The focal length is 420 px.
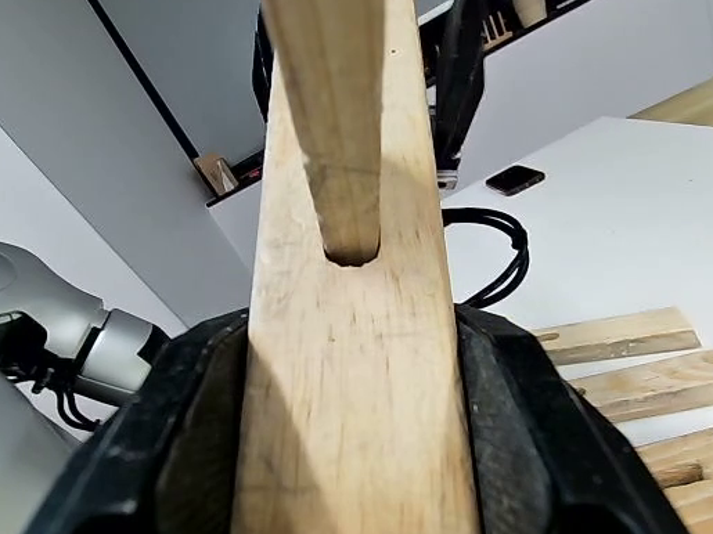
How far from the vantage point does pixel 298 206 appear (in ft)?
0.318

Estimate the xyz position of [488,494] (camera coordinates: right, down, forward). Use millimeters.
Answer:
(21, 36, 65)

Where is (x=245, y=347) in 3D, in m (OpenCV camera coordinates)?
(-0.022, 0.016, 0.081)

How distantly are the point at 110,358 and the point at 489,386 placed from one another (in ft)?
1.048

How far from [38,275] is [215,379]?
12.71 inches

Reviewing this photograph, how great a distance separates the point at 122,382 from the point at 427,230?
0.304 metres

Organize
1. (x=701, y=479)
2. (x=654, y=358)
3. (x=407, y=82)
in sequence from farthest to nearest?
(x=654, y=358), (x=701, y=479), (x=407, y=82)

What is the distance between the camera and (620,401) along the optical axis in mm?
305

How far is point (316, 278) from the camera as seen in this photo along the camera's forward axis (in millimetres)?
88

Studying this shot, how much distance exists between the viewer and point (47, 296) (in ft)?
0.987

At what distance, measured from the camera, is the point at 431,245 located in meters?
0.092

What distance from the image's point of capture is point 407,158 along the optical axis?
0.104 m

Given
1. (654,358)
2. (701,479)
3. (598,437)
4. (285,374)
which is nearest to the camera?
(598,437)

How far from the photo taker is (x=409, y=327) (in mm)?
82

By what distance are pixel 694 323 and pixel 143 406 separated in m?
0.430

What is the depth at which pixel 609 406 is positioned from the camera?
12.07 inches

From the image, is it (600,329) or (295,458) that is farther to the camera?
(600,329)

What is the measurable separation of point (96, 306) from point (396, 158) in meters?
0.309

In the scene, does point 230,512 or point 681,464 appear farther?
point 681,464

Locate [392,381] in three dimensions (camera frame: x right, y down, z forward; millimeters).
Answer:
(7, 21, 76)

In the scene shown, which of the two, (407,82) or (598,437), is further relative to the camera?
(407,82)

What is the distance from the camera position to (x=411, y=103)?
11.3cm
